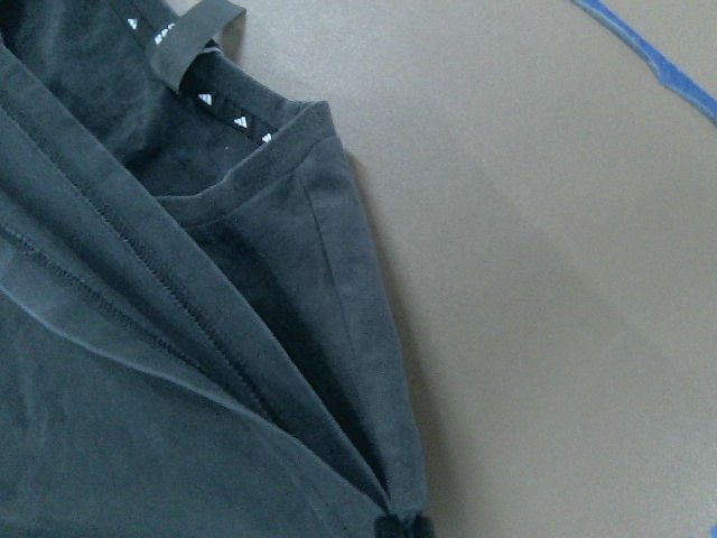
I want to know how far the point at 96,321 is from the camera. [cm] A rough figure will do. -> I'd estimate 20 cm.
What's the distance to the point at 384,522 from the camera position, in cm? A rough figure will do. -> Somewhere near 16 cm.
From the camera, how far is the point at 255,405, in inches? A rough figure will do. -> About 8 in from the camera.
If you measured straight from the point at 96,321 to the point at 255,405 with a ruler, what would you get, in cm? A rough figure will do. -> approx 7 cm
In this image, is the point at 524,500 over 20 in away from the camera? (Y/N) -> N
